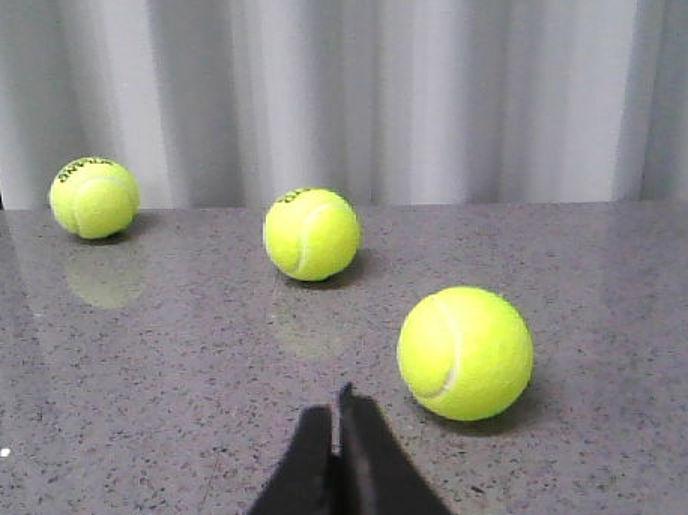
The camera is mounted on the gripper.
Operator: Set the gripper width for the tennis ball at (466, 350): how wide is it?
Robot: 0.067 metres
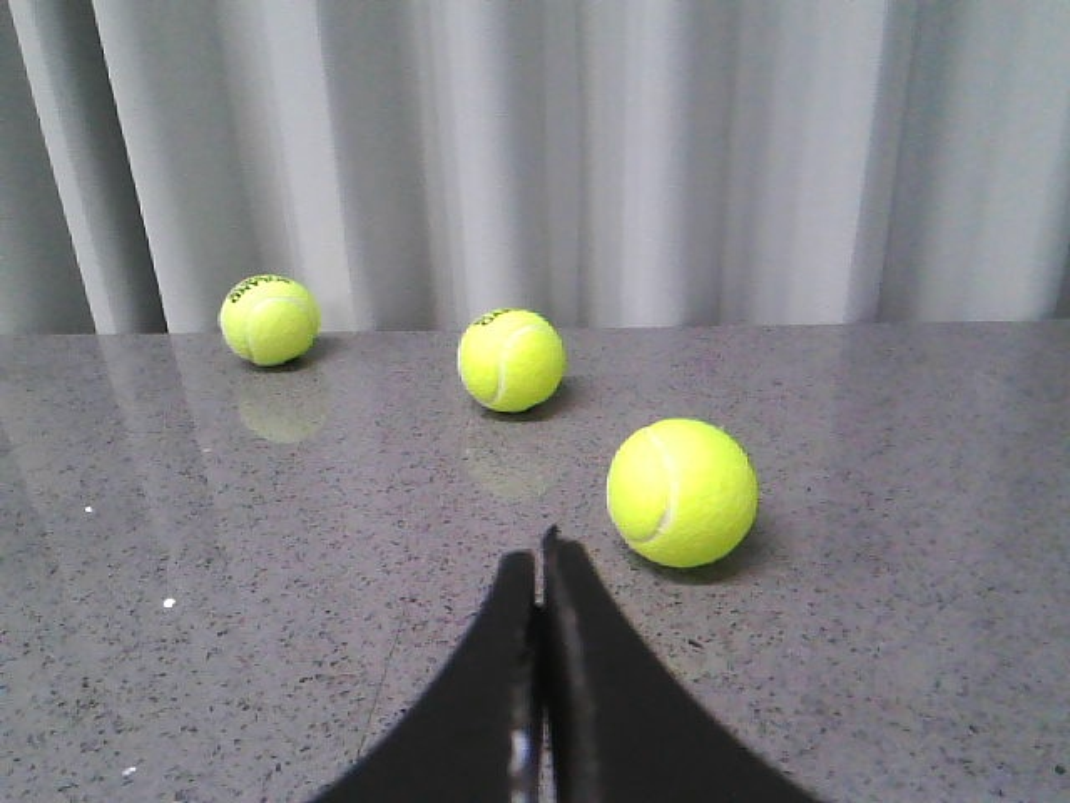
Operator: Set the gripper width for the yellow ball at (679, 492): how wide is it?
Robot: 0.067 metres
